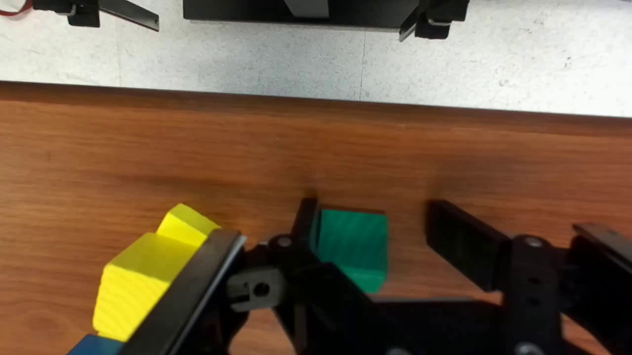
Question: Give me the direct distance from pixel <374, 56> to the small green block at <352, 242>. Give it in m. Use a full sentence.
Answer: Measured point to point, pixel <374, 56> and the small green block at <352, 242> are 0.744 metres apart.

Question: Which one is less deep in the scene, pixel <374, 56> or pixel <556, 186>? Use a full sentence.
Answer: Looking at pixel <374, 56> and pixel <556, 186>, the camera sits closer to pixel <556, 186>.

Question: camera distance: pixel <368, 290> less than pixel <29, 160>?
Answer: Yep.

